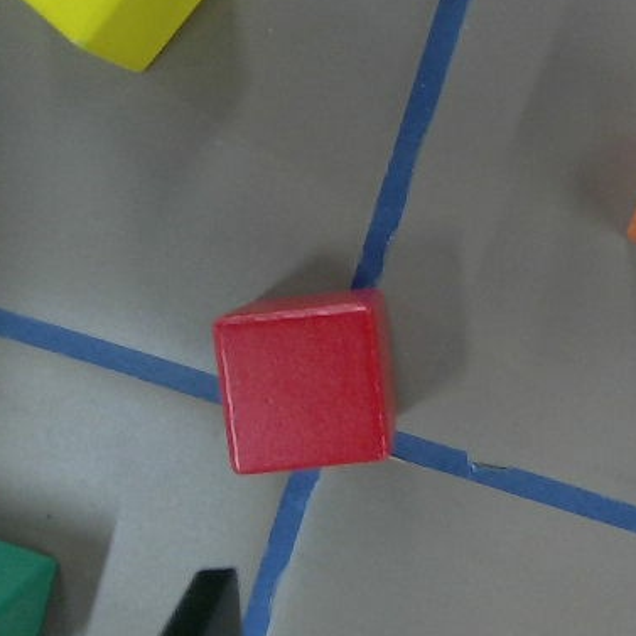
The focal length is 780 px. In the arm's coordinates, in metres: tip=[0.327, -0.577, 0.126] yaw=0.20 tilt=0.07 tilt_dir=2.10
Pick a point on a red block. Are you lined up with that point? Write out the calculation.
Red block: pixel (301, 361)
Spot straight below the gripper: (456, 439)
Gap right in the picture: about -0.047 m
Gap up in the picture: about 0.036 m
Picture right, in the arm's axes = (cos(yaw), sin(yaw)) = (cos(0.20), sin(0.20)) = (0.980, 0.199)
Picture up, in the arm's axes = (-sin(yaw), cos(yaw)) = (-0.199, 0.980)
Move = gap right * picture right + gap up * picture up = -0.047 * (0.980, 0.199) + 0.036 * (-0.199, 0.980) = (-0.053, 0.026) m
Goal = tip + move = (0.327, -0.577) + (-0.053, 0.026) = (0.274, -0.551) m
Length of the move = sqrt((-0.053)^2 + 0.026^2) = 0.059 m
Lined up (within 0.02 m)? 0.059 >= 0.02, so no
